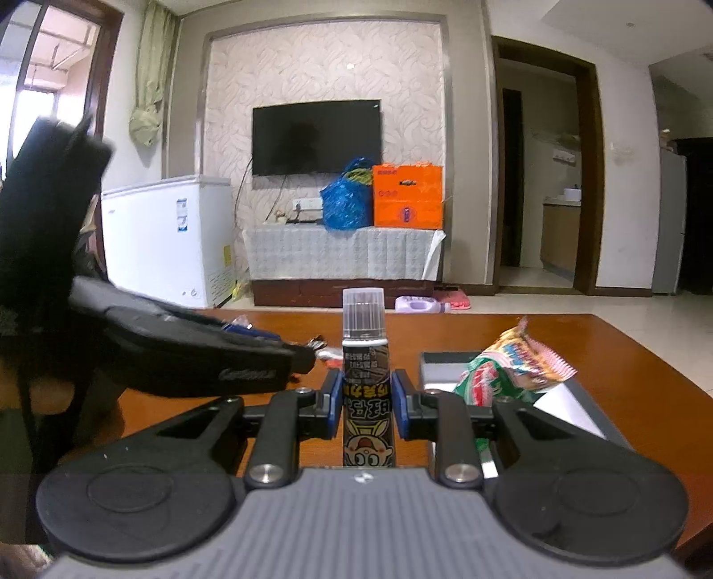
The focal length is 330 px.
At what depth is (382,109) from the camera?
7.030ft

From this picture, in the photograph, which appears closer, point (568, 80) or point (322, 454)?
point (322, 454)

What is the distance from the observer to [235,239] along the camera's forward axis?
7.989 feet

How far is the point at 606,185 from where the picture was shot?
2156 mm

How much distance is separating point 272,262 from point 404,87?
1585 millimetres

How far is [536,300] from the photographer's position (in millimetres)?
2286

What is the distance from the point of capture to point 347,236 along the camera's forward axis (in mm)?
1966

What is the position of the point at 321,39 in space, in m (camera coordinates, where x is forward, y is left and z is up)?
(1.975, 0.318, 1.977)

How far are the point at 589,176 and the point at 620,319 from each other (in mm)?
1295

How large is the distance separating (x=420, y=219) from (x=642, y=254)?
2342 mm

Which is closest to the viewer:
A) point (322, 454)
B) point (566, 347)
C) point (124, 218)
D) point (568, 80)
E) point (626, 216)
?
point (322, 454)

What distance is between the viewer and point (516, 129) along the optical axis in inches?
125.15

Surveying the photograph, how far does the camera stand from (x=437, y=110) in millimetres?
2118

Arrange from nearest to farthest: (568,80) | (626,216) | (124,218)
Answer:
(124,218) < (626,216) < (568,80)

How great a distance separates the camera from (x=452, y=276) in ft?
7.969

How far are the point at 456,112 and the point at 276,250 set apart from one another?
1611 millimetres

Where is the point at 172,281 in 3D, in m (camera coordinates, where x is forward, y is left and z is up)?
(1.897, 1.231, 0.096)

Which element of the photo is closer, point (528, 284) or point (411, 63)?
point (411, 63)

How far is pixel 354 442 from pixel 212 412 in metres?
0.061

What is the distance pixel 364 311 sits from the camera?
13.8cm

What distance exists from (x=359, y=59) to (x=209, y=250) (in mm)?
1773

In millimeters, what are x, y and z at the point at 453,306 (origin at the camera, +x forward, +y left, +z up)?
(2037, -573, -61)

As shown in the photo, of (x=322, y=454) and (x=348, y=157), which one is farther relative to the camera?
(x=348, y=157)
